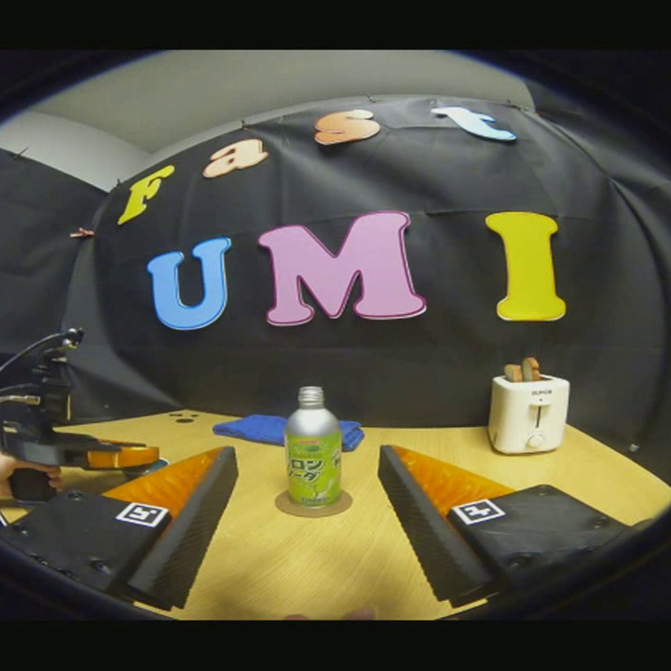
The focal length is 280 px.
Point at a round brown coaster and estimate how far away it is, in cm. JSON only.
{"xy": [338, 506], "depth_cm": 30.1}
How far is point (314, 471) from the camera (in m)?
0.296
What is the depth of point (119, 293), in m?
0.759
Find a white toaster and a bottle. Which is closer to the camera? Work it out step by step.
White toaster: pixel (529, 403), depth ≈ 35.3 cm
Bottle: pixel (309, 430), depth ≈ 29.6 cm
Depths: 29.6 < 35.3
Closer: bottle
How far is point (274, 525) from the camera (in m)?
0.262
